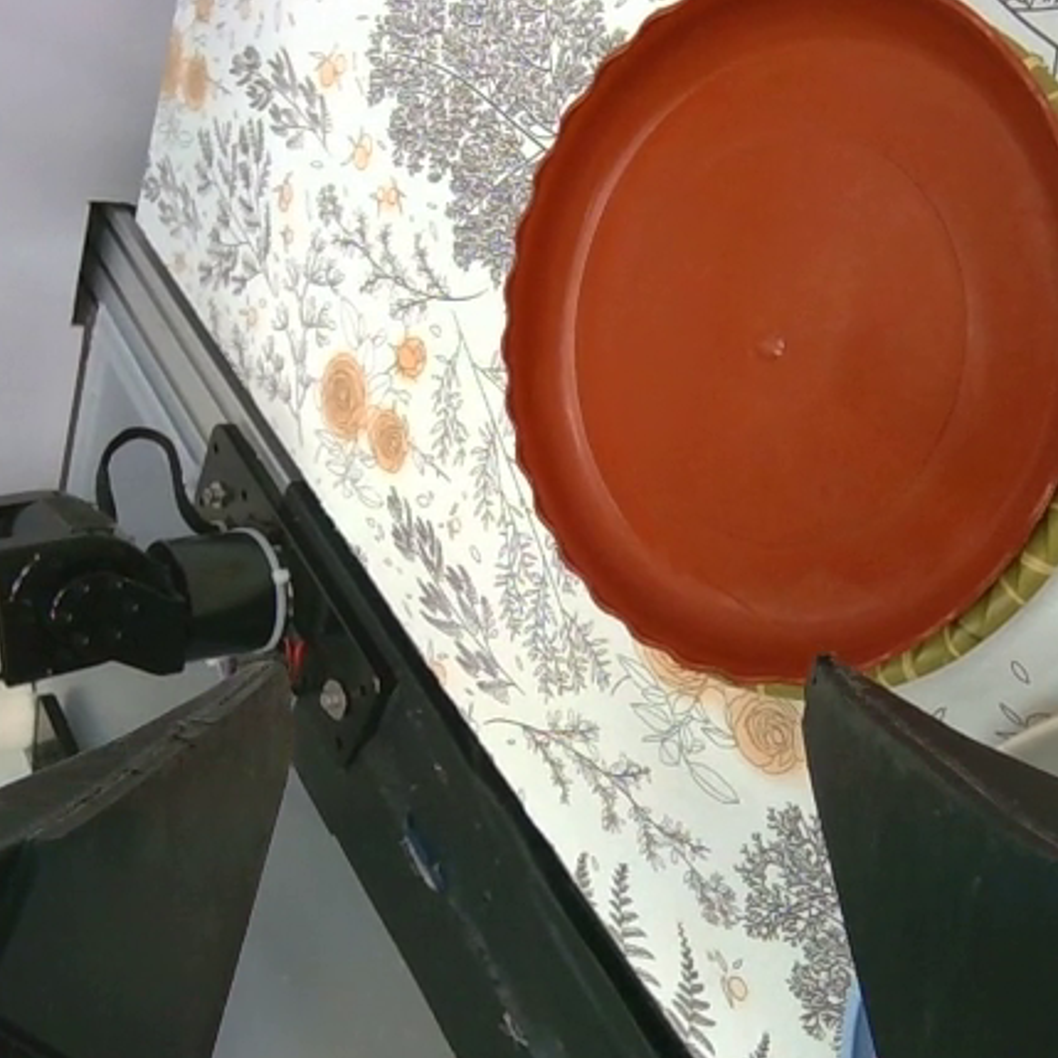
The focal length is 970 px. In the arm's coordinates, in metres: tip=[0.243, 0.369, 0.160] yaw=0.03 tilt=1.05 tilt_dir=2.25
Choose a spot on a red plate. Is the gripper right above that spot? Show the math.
Red plate: at (805, 289)
Going straight down, the gripper lands at: (915, 603)
Error right in the picture ~ -0.034 m
Error up in the picture ~ 0.077 m
Picture right, in the arm's axes = (cos(yaw), sin(yaw)) = (cos(0.03), sin(0.03)) = (1.000, 0.030)
Picture up, in the arm's axes = (-sin(yaw), cos(yaw)) = (-0.030, 1.000)
Move = error right * picture right + error up * picture up = -0.034 * (1.000, 0.030) + 0.077 * (-0.030, 1.000) = (-0.036, 0.076) m
Goal = tip + move = (0.243, 0.369) + (-0.036, 0.076) = (0.207, 0.445) m
Distance to move = sqrt((-0.036)**2 + 0.076**2) = 0.084 m
Lined up (within 0.02 m)? 0.084 >= 0.02, so no
